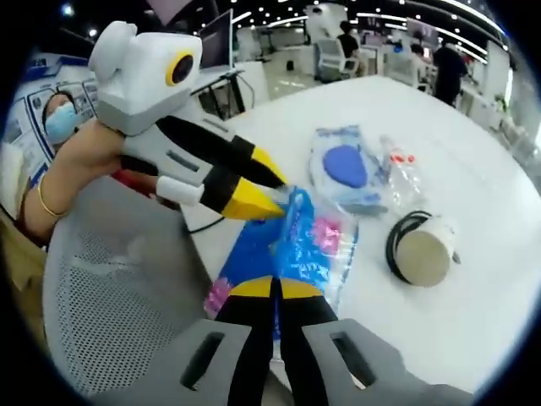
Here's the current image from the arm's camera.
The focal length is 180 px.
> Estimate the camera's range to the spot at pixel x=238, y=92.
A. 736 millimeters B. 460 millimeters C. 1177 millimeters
A. 736 millimeters
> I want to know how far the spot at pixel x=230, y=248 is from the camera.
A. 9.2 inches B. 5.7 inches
A. 9.2 inches
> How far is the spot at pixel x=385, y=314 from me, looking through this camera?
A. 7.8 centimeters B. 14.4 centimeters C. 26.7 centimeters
B. 14.4 centimeters
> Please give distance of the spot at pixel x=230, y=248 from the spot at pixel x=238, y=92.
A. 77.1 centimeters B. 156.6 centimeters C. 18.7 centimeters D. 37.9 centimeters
A. 77.1 centimeters
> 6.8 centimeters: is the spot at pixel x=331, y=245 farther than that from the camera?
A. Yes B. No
A. Yes
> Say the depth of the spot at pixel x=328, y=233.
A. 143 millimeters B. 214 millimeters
A. 143 millimeters
